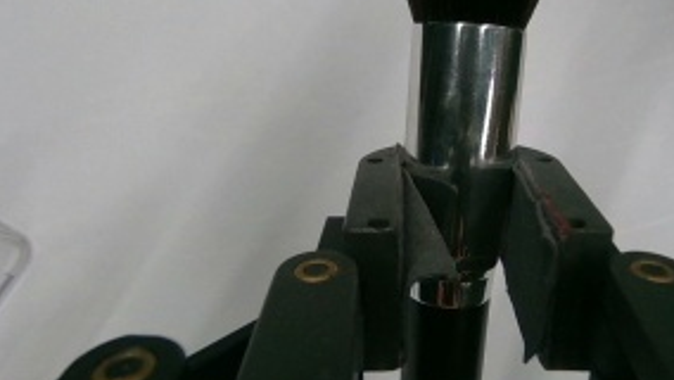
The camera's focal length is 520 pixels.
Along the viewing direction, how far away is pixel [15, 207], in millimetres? Roughly 210 mm from the viewpoint.
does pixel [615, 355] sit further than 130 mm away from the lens no
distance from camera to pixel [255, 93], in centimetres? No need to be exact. Estimated at 21 cm.
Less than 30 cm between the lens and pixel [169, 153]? yes
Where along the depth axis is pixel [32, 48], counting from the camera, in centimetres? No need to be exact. The camera is 23 cm from pixel [32, 48].
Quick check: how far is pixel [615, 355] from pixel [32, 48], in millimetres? Roughly 245 mm.
